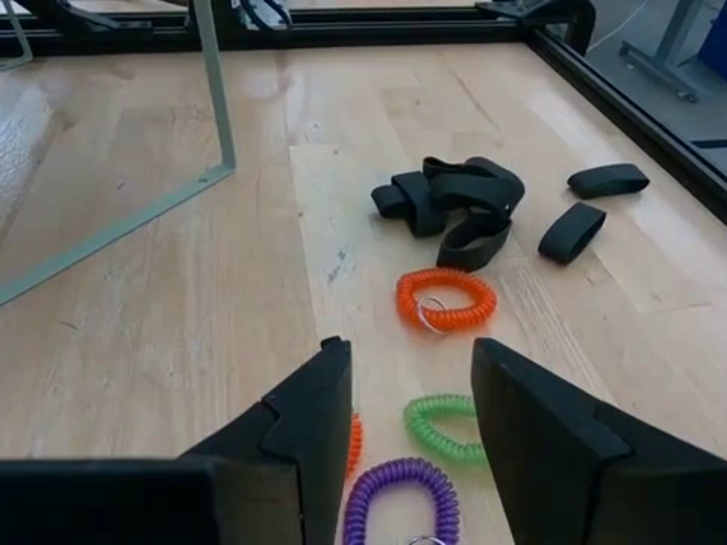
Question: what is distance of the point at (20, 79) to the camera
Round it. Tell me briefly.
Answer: Close to 47 cm.

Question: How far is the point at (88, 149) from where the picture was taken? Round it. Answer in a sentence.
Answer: That's 38 cm.

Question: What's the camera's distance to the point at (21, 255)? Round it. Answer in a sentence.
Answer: I'd say 30 cm.

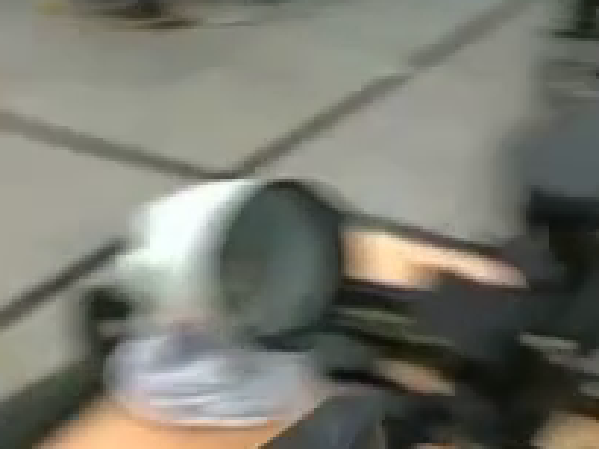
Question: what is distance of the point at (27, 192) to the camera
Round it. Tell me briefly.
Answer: Close to 295 cm.

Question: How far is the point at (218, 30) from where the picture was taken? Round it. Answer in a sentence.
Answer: That's 446 cm.

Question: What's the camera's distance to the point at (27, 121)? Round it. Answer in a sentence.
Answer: I'd say 342 cm.

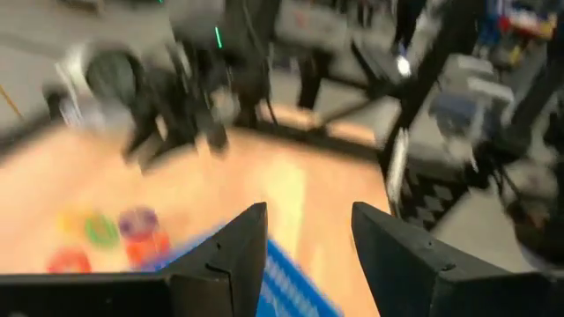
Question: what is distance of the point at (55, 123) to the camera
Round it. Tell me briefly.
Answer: Close to 58 cm.

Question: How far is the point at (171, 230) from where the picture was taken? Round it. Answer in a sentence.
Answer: That's 45 cm.

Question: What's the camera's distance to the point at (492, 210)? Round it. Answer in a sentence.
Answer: I'd say 202 cm.

